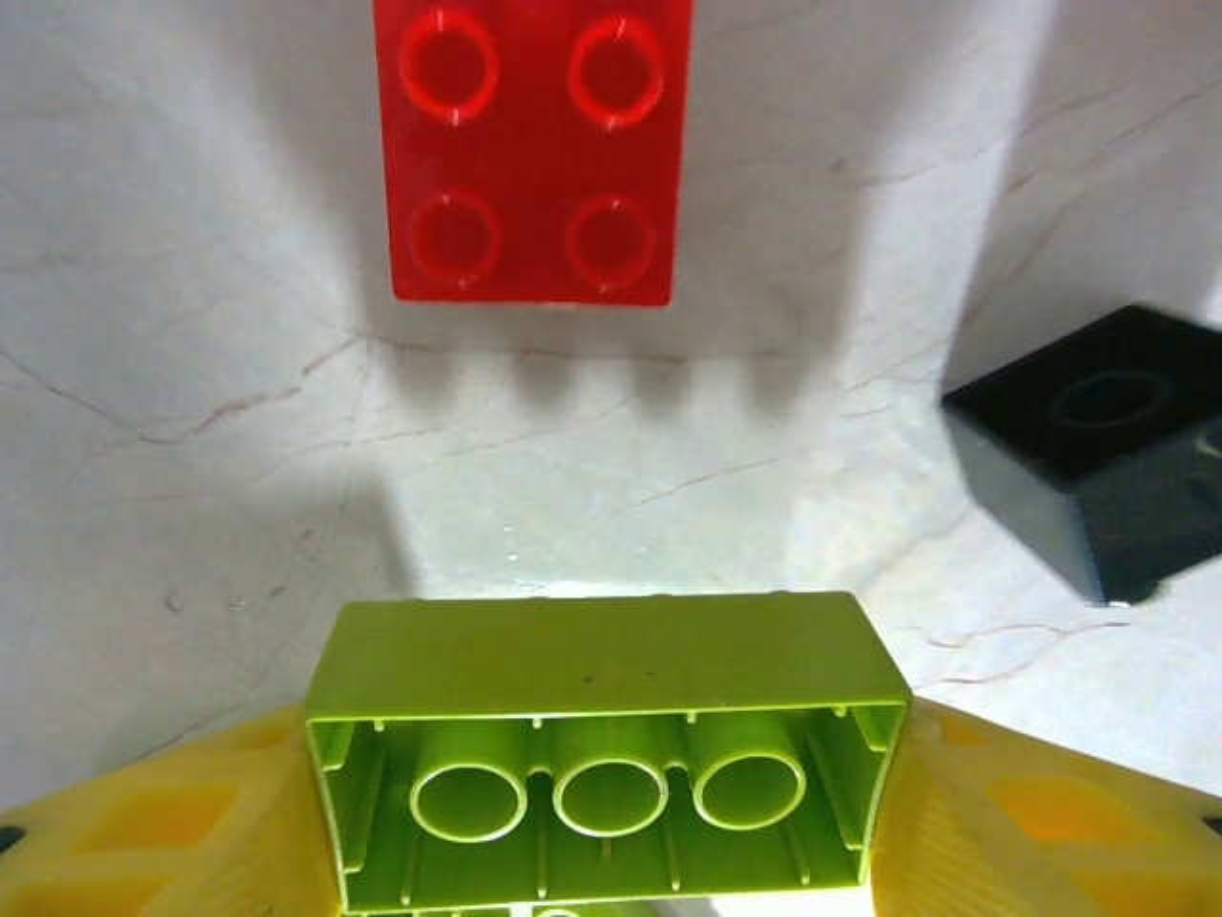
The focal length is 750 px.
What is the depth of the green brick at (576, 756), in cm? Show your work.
Physical span ≈ 6.0 cm
Edge pixels: (313, 762), (893, 749)
Span in the image = √((893 − 313)² + (762 − 749)²) = 580 px
Depth = focal length × physical span ÷ span in the image = 750 × 6.0 ÷ 580 = 7.8 cm
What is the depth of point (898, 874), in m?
0.076
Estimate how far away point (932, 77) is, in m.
0.094
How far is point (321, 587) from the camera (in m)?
0.119
